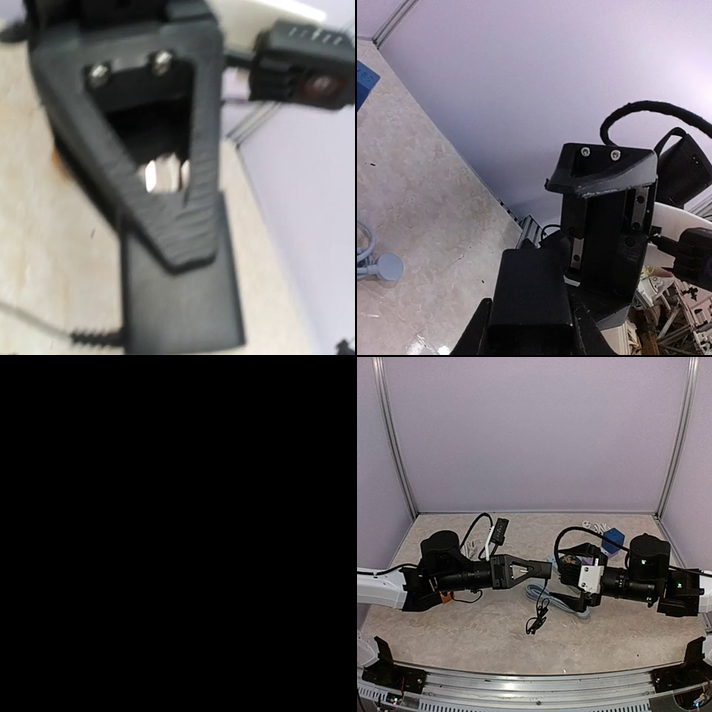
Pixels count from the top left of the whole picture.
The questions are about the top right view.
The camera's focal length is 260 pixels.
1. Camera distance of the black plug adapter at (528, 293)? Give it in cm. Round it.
8
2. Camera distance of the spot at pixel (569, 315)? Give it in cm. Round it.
7
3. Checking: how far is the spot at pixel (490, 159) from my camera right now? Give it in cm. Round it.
73
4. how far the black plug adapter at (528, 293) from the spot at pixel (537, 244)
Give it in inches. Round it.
25
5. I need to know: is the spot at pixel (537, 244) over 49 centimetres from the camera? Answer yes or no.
yes
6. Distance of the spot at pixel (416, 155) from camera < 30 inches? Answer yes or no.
yes
